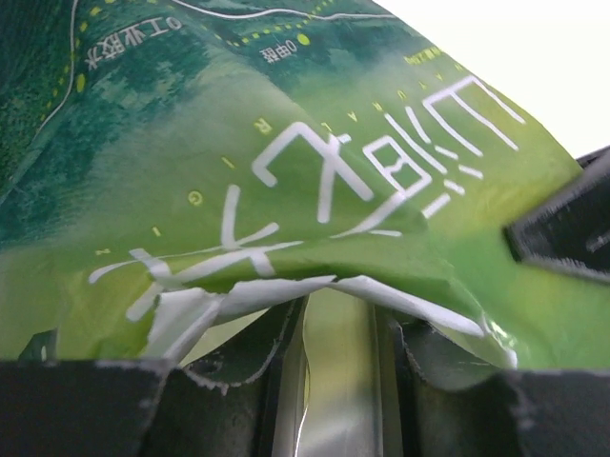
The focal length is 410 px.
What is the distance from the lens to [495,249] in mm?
138

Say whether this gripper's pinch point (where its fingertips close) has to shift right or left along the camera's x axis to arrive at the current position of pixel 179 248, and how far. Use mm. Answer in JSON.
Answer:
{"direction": "left", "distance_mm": 42}

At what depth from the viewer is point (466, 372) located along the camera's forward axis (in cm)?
6.2

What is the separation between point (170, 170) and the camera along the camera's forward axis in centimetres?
10.2

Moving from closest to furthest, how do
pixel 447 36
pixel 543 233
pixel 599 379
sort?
pixel 599 379, pixel 543 233, pixel 447 36

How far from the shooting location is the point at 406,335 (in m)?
0.090

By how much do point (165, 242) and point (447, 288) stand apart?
0.065 meters

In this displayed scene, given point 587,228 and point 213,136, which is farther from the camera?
point 587,228

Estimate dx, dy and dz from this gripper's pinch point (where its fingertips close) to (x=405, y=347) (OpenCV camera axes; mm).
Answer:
(7, 5, -66)

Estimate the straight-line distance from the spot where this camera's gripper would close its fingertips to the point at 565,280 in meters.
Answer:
0.085

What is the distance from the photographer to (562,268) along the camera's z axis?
140mm

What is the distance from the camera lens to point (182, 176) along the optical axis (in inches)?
4.00

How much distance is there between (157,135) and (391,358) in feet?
0.252

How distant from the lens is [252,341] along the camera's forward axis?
3.44 inches

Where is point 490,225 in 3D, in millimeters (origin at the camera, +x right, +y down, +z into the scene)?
(65, -1, 139)

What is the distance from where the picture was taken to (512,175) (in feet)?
0.480

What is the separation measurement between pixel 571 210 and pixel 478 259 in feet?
0.145

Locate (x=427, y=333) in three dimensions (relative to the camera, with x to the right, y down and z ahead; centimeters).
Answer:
(2.7, 2.3, 8.7)

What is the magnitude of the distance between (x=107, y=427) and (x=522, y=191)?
150 mm

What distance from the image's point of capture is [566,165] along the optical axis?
0.505ft

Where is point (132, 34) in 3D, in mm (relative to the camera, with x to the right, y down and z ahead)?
(-48, -54, 120)

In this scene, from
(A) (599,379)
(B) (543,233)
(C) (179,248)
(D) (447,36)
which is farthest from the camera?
(D) (447,36)

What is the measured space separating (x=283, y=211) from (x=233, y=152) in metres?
0.019

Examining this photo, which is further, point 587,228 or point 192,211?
point 587,228

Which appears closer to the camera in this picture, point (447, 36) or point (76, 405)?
point (76, 405)

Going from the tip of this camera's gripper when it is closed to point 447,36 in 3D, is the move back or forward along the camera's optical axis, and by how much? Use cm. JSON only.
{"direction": "forward", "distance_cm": 33.9}
